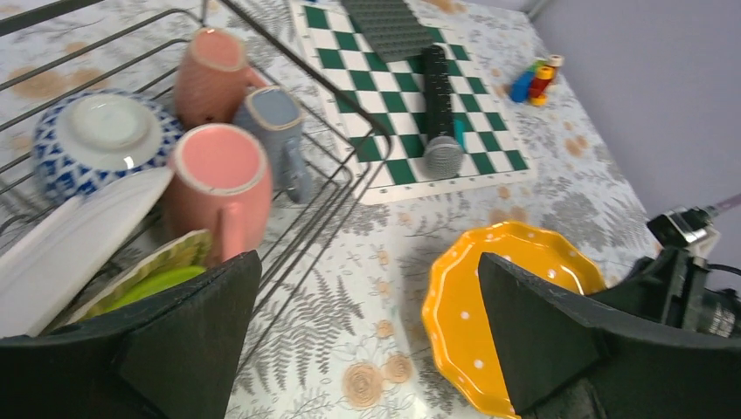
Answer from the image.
Could a small leftward step, from the camera's view, help line the gripper up with the smaller pink mug at (217,198)?
a. no b. yes
-> b
Would the blue patterned bowl at (107,134) be left of centre in a horizontally flipped copy of this image?
a. yes b. no
-> b
